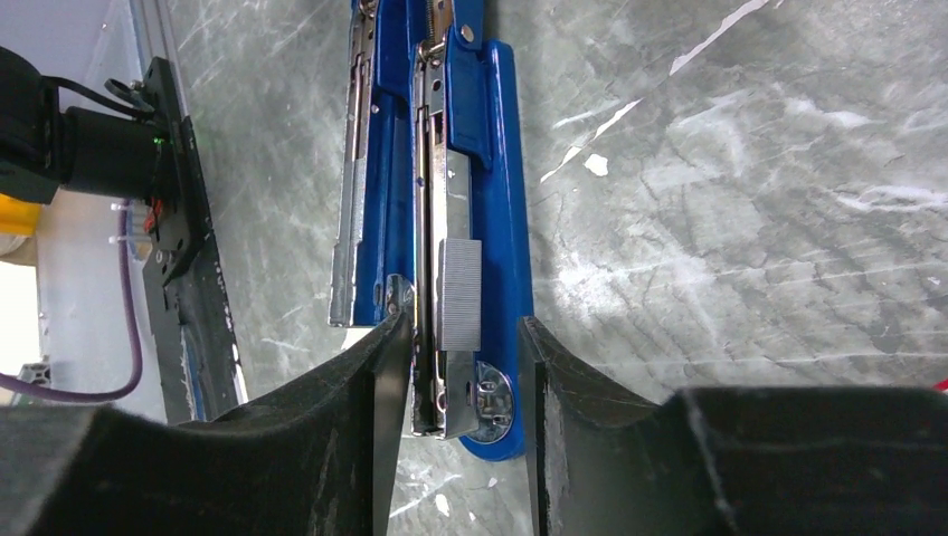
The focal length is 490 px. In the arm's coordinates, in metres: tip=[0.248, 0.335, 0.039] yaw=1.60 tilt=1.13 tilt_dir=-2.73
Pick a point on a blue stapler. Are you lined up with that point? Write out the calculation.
Blue stapler: at (433, 250)
Where the gripper would land, going straight down: (474, 326)
Gap right in the image ~ -0.014 m
Gap up in the image ~ 0.024 m
Image right, in the arm's axes = (cos(yaw), sin(yaw)) = (cos(1.60), sin(1.60)) = (-0.029, 1.000)
Image up, in the arm's axes = (-sin(yaw), cos(yaw)) = (-1.000, -0.029)
Move = gap right * image right + gap up * image up = -0.014 * (-0.029, 1.000) + 0.024 * (-1.000, -0.029) = (-0.024, -0.015) m
New position = tip + move = (0.248, 0.335) + (-0.024, -0.015) = (0.224, 0.320) m
Distance to move = sqrt((-0.024)**2 + (-0.015)**2) = 0.028 m
Lined up (within 0.02 m)? 0.028 >= 0.02, so no
